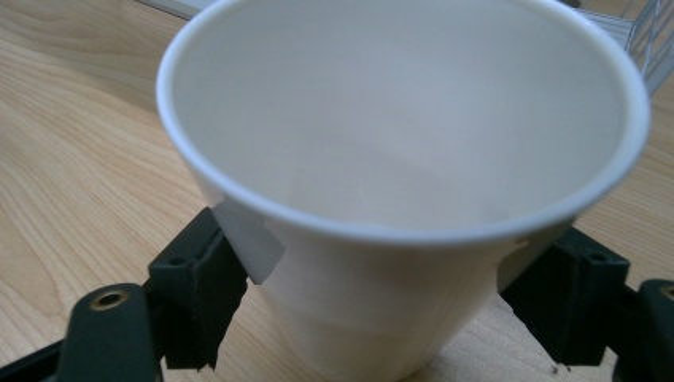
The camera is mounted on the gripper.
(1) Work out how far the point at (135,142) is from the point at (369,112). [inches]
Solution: 6.4 in
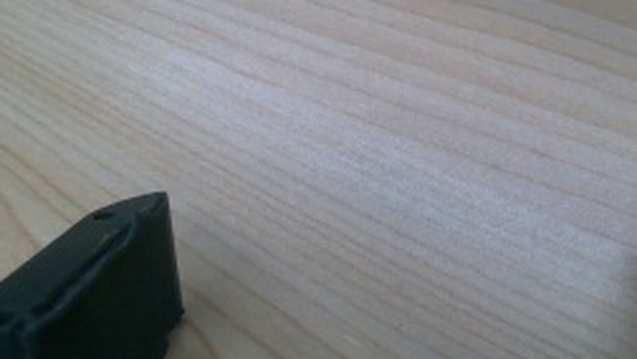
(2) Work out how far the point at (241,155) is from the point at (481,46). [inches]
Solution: 2.4 in
